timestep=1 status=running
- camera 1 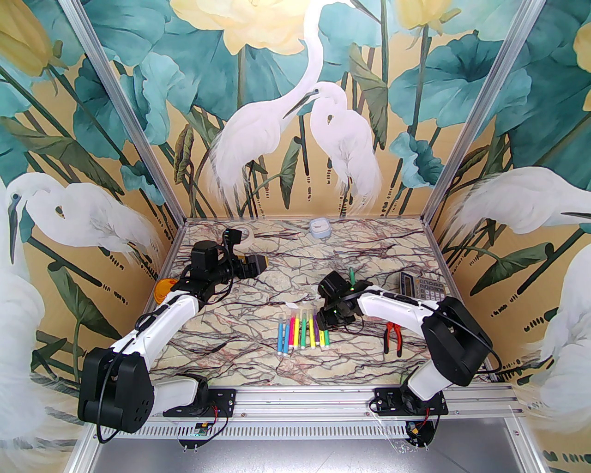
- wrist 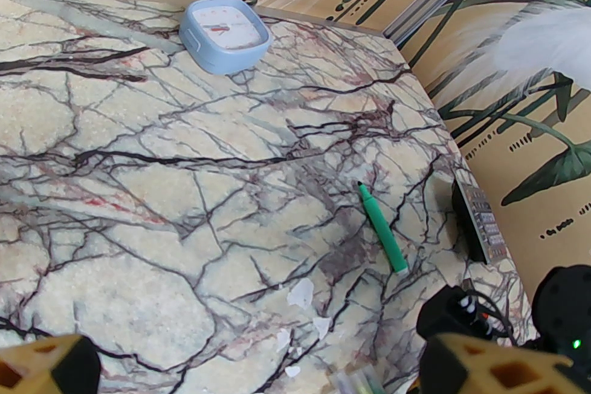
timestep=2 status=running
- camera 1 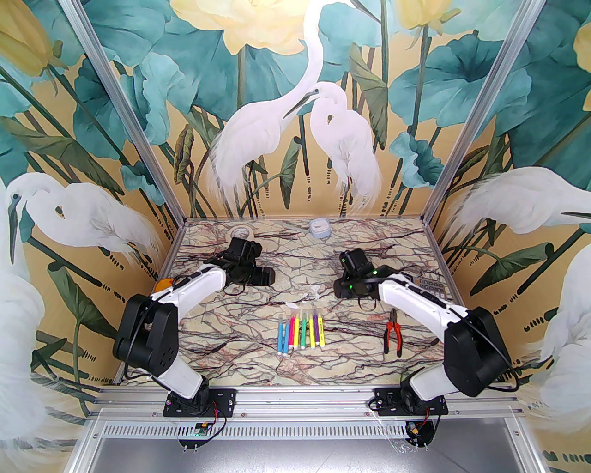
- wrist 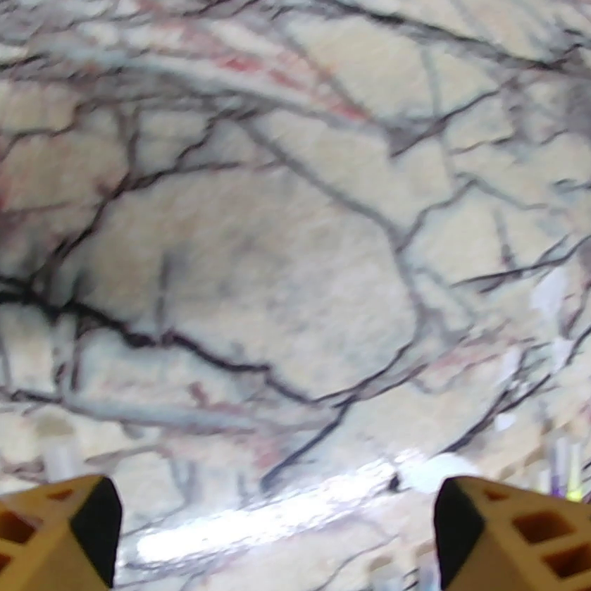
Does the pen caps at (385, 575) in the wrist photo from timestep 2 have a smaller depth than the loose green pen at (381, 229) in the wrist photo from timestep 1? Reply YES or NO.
YES
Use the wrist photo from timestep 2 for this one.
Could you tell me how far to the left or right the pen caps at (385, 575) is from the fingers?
right by 0.058 m
